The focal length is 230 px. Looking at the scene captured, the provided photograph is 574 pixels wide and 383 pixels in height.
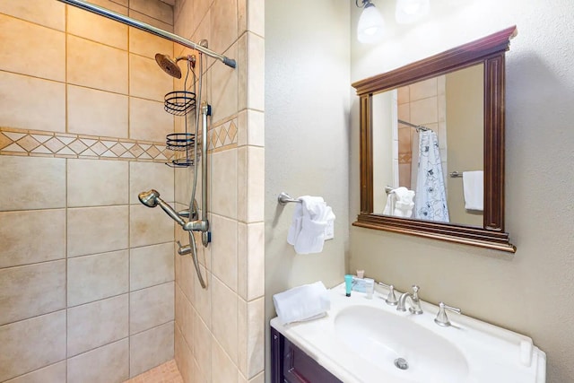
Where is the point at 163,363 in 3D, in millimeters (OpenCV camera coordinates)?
(-909, 1269, 1704)

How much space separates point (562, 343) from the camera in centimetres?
71

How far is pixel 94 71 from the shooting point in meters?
1.41

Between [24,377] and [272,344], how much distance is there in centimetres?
145

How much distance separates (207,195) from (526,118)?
4.21 feet

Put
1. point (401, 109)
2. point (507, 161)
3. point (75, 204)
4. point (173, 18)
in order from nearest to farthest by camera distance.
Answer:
point (507, 161) < point (401, 109) < point (75, 204) < point (173, 18)

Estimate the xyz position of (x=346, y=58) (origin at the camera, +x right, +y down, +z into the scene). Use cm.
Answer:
(32, -72, 125)

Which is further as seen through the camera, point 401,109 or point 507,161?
point 401,109

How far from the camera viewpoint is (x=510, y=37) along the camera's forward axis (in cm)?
77

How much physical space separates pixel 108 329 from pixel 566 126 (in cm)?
241

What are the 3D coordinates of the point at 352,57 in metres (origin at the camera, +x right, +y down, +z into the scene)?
(0.36, -0.73, 1.26)

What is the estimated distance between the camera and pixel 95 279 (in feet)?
4.71

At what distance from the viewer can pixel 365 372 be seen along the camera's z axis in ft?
2.13

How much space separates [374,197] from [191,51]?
1393 mm

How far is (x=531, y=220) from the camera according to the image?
2.51ft

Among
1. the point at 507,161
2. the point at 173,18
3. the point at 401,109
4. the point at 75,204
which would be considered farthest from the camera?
the point at 173,18

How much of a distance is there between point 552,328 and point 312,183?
936 millimetres

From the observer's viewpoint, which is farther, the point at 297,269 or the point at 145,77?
the point at 145,77

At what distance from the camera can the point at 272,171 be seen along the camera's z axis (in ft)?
3.09

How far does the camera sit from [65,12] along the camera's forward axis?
4.29ft

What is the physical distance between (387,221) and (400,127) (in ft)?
1.51

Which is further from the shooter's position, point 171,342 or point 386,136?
point 171,342

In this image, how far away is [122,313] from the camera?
1.54 m
